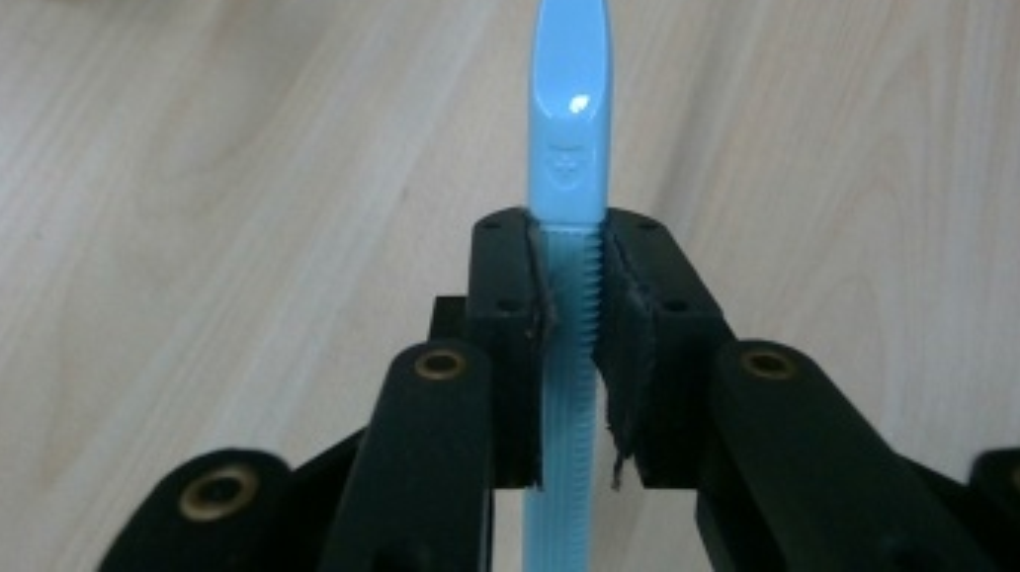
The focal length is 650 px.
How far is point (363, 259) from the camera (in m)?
0.182
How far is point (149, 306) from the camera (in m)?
0.181
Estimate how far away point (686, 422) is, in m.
0.072
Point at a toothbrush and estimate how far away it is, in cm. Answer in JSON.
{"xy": [570, 111], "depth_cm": 9.0}
